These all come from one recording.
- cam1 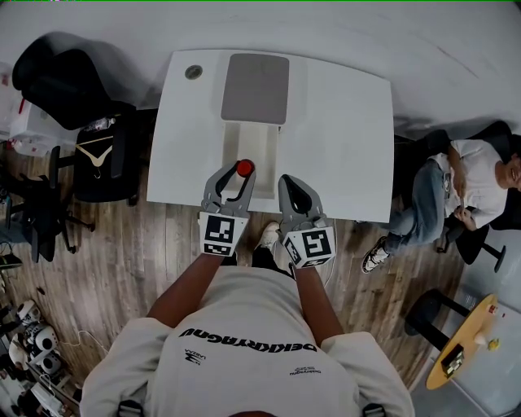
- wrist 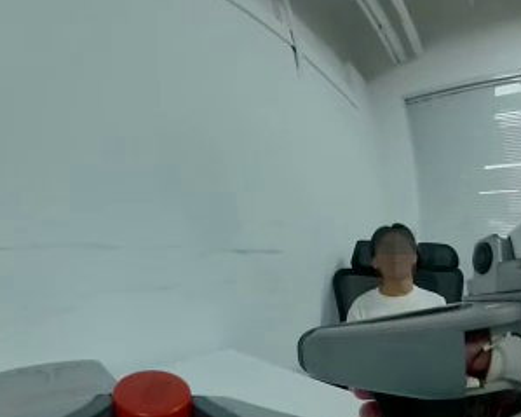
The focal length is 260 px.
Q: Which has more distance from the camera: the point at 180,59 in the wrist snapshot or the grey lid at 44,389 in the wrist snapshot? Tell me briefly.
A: The point at 180,59 in the wrist snapshot sits farther back.
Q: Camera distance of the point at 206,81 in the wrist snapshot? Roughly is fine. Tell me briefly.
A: 863 millimetres, roughly.
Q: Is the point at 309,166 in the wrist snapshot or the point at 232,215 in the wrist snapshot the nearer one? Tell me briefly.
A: Should be the point at 232,215 in the wrist snapshot.
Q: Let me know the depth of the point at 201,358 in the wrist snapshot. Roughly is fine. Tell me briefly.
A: It's about 637 millimetres away.
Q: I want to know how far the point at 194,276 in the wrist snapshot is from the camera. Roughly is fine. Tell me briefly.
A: Close to 695 millimetres.
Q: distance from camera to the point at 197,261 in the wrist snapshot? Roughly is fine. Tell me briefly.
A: It's roughly 714 millimetres from the lens.
